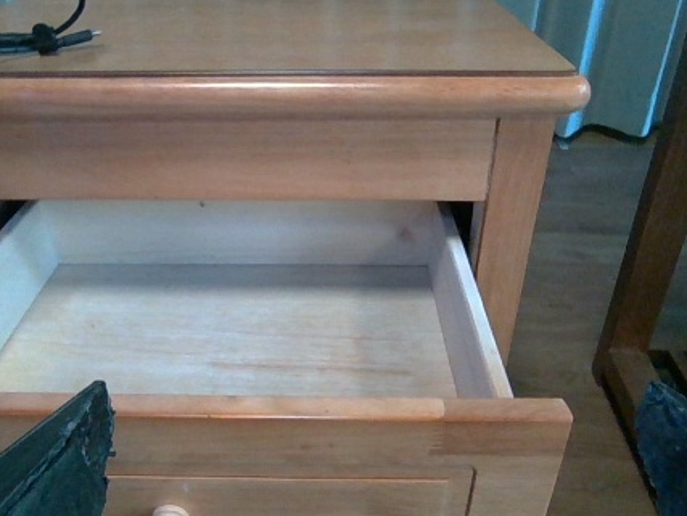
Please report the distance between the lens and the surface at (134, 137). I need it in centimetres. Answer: Around 41.5cm
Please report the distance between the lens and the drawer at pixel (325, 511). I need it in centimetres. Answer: Around 31.4cm
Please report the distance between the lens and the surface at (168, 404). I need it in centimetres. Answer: Around 28.3cm
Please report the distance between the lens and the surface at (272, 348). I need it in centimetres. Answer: Around 47.8cm
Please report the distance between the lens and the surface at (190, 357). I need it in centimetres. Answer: Around 46.6cm
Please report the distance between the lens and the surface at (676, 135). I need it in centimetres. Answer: Around 68.9cm
